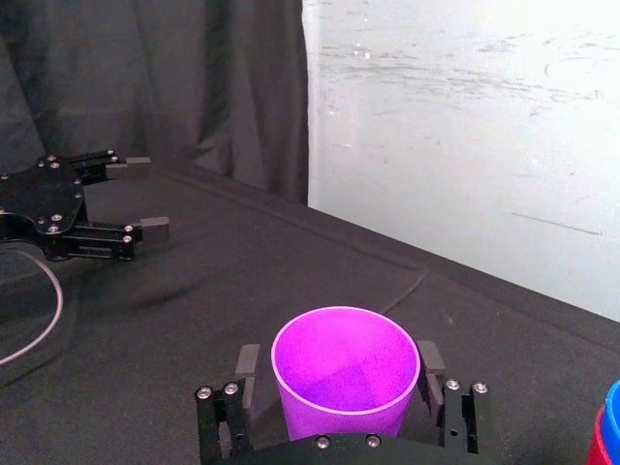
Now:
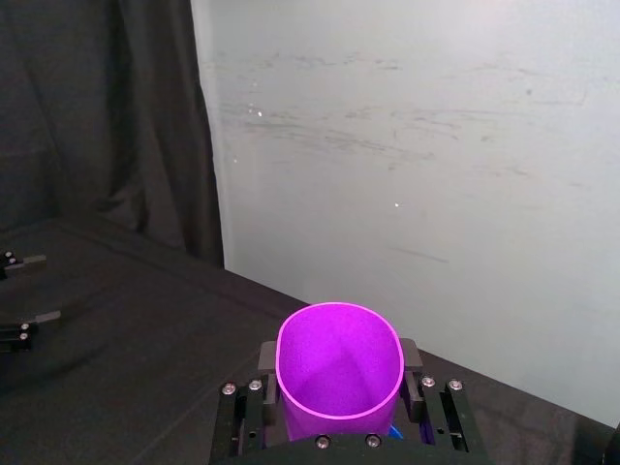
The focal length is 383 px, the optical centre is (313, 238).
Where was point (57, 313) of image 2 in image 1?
[164, 219]
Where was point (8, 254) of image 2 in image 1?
[109, 152]
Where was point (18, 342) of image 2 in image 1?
[121, 246]
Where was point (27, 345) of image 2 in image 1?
[129, 253]
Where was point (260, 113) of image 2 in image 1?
[367, 55]
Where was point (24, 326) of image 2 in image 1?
[128, 229]
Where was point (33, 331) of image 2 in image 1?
[137, 238]
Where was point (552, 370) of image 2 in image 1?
out of view
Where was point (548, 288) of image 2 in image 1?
out of view
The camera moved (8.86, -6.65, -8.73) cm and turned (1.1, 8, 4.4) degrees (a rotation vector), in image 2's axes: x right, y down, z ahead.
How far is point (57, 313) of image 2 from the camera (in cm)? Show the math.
Match in image 1: (164, 219)
Lens distortion: small
With the camera's turn undone = (164, 219) rotated by (-1.1, -8, -4.4) degrees = (98, 240)
Shift in y = 240 - 313 = -73 px
Pixels from centre = 240 - 238 = 2 px
Depth = (focal length * move down - pixels from centre * move ahead) / shift = (383 * (-6.65) - 2 * (-8.73)) / (-73) = (-2546.95 - (-17.46)) / (-73) = -2529.49 / (-73) = 34.7 cm
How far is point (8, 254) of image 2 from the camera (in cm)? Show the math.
Match in image 1: (109, 152)
Lens distortion: small
With the camera's turn undone = (109, 152) rotated by (-1.1, -8, -4.4) degrees = (29, 172)
Shift in y = 172 - 254 = -82 px
Pixels from centre = 172 - 238 = -66 px
Depth = (focal length * move down - pixels from centre * move ahead) / shift = (383 * (-6.65) - (-66) * (-8.73)) / (-82) = (-2546.95 - 576.18) / (-82) = -3123.13 / (-82) = 38.1 cm
